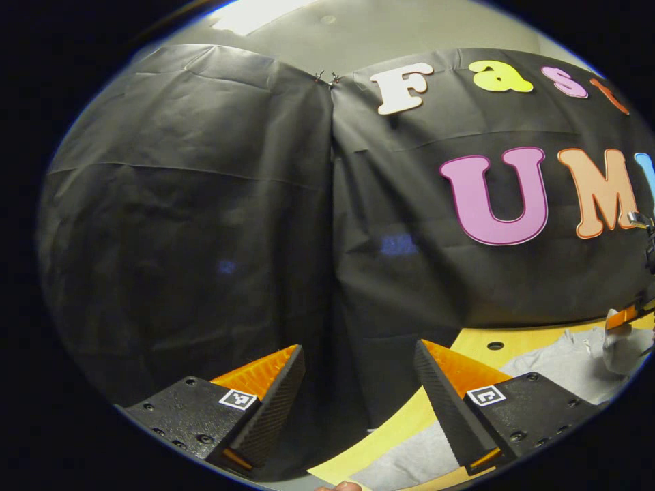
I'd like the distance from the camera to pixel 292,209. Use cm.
approximately 57.0 centimetres

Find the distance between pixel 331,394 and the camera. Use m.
approximately 0.606 metres

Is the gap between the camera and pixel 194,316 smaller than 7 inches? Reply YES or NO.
NO

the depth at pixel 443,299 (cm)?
approximately 62.7 centimetres

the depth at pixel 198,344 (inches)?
approximately 13.0 inches

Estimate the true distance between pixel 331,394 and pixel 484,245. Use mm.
approximately 764 millimetres

